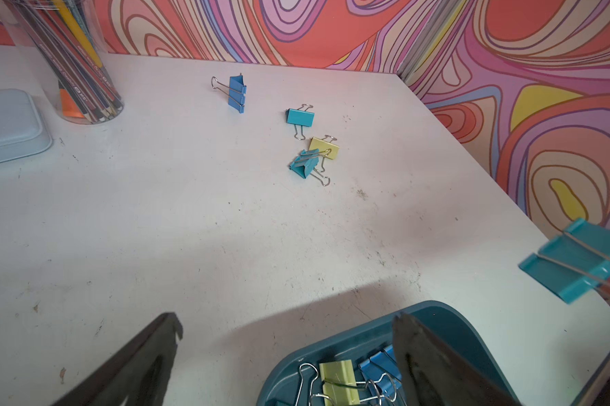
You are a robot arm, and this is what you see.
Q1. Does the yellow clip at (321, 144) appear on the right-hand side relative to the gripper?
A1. yes

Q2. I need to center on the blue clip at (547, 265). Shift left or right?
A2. I'm going with right.

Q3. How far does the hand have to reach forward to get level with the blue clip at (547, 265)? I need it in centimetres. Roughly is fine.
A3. Roughly 7 centimetres.

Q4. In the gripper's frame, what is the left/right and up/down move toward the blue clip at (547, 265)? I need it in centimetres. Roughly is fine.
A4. It's 20 centimetres to the right and 3 centimetres down in the gripper's frame.

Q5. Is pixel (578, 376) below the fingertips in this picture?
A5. Yes.

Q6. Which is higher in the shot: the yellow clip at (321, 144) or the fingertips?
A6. The yellow clip at (321, 144) is higher in the shot.

